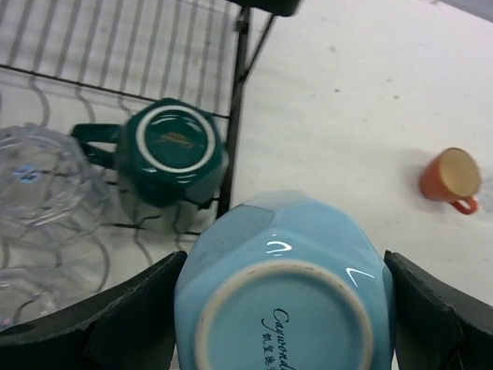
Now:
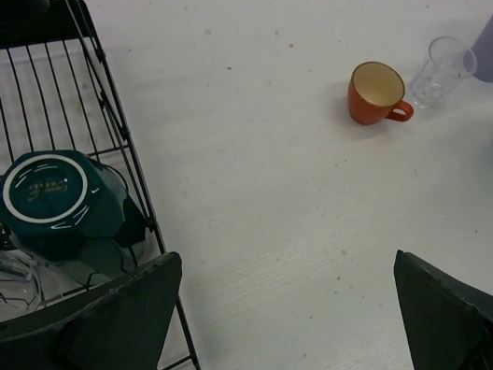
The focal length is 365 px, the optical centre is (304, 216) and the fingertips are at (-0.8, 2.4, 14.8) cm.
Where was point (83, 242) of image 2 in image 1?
[176, 199]
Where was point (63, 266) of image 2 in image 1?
[142, 205]
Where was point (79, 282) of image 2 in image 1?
[130, 219]
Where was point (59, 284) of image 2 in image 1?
[115, 212]
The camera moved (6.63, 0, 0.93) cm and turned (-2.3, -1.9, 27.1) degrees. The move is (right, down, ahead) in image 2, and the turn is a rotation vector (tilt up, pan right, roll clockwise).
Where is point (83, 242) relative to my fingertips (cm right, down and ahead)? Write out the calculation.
Same point in image 1: (176, 199)
Lens distortion: small
With the camera's turn undone = (176, 199) rotated by (2.3, 1.9, -27.1) degrees = (192, 242)
Parallax in x = 192 - 83 = 109 px
Pixels from centre = 192 - 304 = -112 px
Depth = (focal length * move right - pixels from centre * move ahead) / parallax = (365 * 6.63 - (-112) * 0.93) / 109 = (2419.95 - (-104.16)) / 109 = 2524.11 / 109 = 23.2 cm
Right of the camera ≈ -14.3 cm
Down from the camera ≈ 1.7 cm
Offset = (right, down, depth) - fingertips = (-14.3, 1.7, 23.2) - (-0.8, 2.4, 14.8) = (-13.5, -0.7, 8.4) cm
If I closed now, would that point be between the fingertips? no
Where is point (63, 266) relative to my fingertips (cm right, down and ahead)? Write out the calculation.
Same point in image 1: (142, 205)
Lens distortion: small
With the camera's turn undone = (142, 205) rotated by (2.3, 1.9, -27.1) degrees = (165, 262)
Parallax in x = 165 - 63 = 102 px
Pixels from centre = 165 - 304 = -139 px
Depth = (focal length * move right - pixels from centre * move ahead) / parallax = (365 * 6.63 - (-139) * 0.93) / 102 = (2419.95 - (-129.27)) / 102 = 2549.22 / 102 = 25.0 cm
Right of the camera ≈ -16.7 cm
Down from the camera ≈ 3.5 cm
Offset = (right, down, depth) - fingertips = (-16.7, 3.5, 25.0) - (-0.8, 2.4, 14.8) = (-15.9, 1.1, 10.2) cm
If I closed now, would that point be between the fingertips? no
